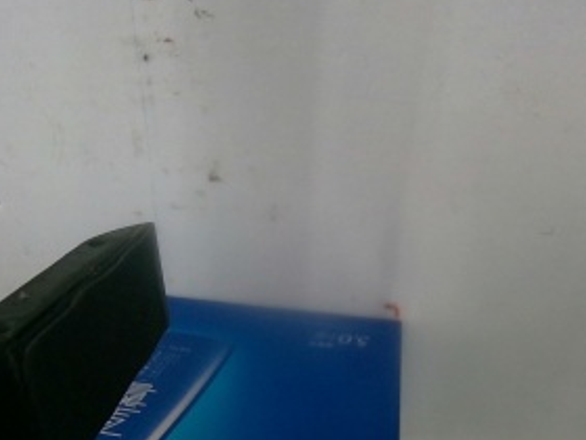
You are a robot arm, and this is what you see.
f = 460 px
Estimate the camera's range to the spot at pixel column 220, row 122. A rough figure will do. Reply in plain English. The distance between the lens and the spot at pixel column 220, row 122 is 27 centimeters.
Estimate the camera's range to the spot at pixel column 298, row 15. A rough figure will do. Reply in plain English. The distance between the lens and the spot at pixel column 298, row 15 is 24 centimeters.
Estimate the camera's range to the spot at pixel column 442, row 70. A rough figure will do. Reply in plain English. The distance between the lens and the spot at pixel column 442, row 70 is 23 centimeters.
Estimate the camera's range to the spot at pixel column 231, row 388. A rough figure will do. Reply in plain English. The distance between the lens and the spot at pixel column 231, row 388 is 22 centimeters.
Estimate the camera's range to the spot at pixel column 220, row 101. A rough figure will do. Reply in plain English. The distance between the lens and the spot at pixel column 220, row 101 is 26 centimeters.
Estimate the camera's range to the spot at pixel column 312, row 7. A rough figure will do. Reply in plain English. The distance between the lens and the spot at pixel column 312, row 7 is 24 centimeters.
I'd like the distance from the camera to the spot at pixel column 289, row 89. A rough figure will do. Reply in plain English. The estimated depth of the spot at pixel column 289, row 89 from the camera is 25 centimeters.
